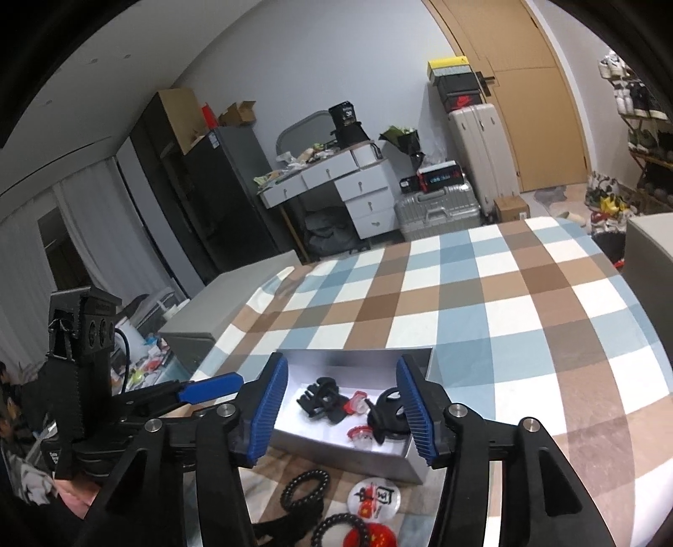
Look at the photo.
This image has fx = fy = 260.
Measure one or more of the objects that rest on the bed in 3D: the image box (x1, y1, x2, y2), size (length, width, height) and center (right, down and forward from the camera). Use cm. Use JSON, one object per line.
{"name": "black coiled hair tie", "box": [280, 469, 330, 512], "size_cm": [4.6, 4.1, 3.0], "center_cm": [-2.7, 18.0, 16.1]}

